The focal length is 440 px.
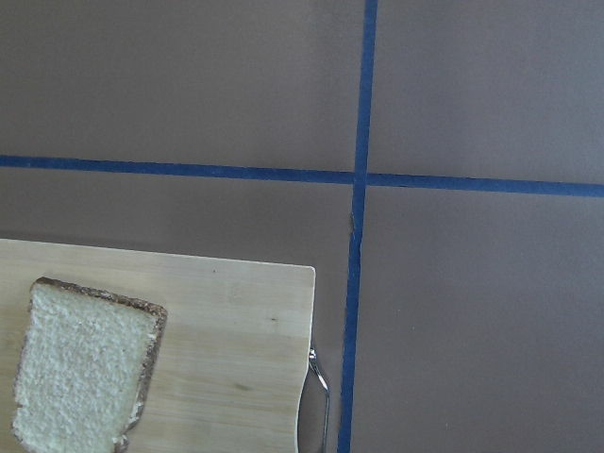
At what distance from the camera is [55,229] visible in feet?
1.241

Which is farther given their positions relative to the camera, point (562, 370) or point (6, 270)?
point (6, 270)

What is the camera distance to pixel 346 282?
0.356 metres

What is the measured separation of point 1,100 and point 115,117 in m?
0.109

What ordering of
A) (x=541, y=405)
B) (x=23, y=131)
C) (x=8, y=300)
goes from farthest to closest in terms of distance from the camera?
(x=23, y=131)
(x=8, y=300)
(x=541, y=405)

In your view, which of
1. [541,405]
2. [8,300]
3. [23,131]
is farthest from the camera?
[23,131]

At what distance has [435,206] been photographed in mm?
354

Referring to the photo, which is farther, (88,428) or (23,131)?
(23,131)

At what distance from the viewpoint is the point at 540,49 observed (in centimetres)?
35.3

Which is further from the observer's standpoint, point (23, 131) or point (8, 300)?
point (23, 131)

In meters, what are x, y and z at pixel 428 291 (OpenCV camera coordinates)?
(0.101, 0.053, 0.351)

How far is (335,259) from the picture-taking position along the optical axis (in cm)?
35.8

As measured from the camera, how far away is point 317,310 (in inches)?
14.04

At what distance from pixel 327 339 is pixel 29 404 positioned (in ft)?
0.811

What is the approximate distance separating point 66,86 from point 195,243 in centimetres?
18.3

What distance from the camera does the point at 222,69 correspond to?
374mm

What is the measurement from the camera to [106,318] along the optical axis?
34.8 centimetres

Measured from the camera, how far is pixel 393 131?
14.15 inches

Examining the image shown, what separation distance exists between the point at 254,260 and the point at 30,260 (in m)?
0.187

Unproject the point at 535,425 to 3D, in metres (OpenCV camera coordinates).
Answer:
(0.181, 0.156, 0.339)

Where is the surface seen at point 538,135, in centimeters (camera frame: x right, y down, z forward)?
(18.9, -7.2, 35.0)

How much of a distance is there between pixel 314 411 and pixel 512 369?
160mm

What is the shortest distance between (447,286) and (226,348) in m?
0.183
